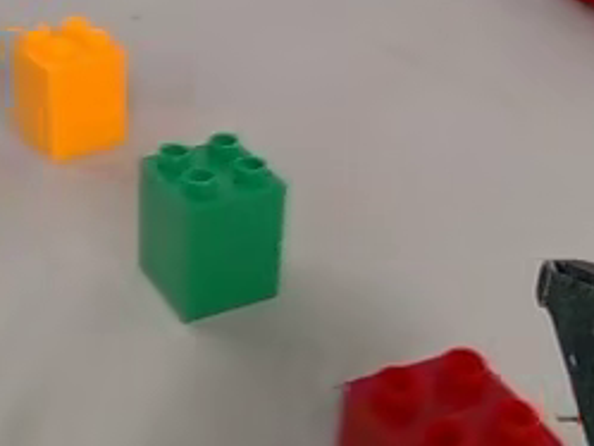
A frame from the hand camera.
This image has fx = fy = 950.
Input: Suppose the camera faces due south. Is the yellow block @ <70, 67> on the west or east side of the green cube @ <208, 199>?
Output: east
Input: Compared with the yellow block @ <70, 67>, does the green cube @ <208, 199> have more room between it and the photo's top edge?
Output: yes
